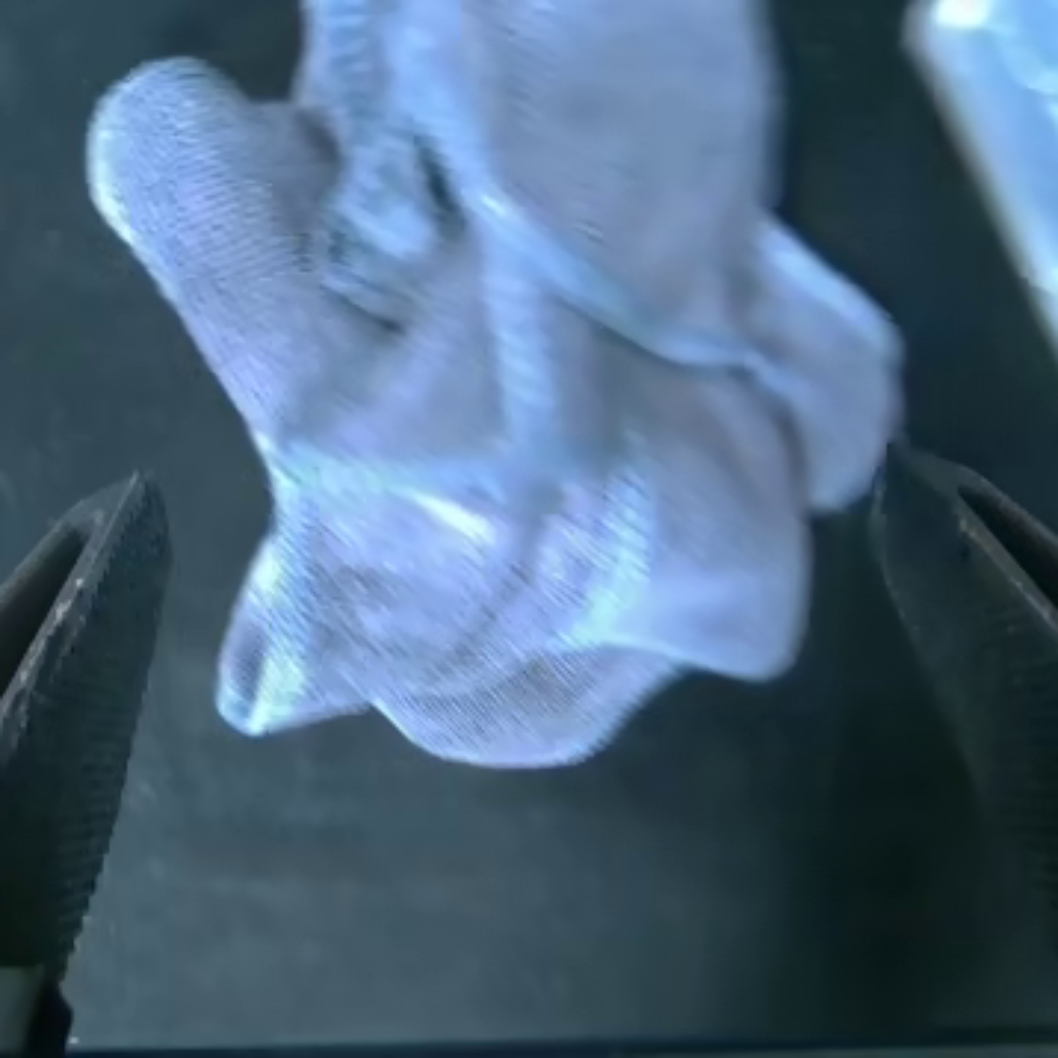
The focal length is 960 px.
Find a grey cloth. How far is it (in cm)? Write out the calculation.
Pixel: (557, 367)
Edge pixels: (250, 426), (841, 280)
Apparent size = √((841 − 250)² + (426 − 280)²) = 609 px
Actual size ≈ 10.4 cm
Depth = focal length × actual size ÷ apparent size = 960 × 10.4 ÷ 609 = 16.4 cm
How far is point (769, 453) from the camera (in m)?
0.168
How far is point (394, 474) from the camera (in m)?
0.157
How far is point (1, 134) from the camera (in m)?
0.171
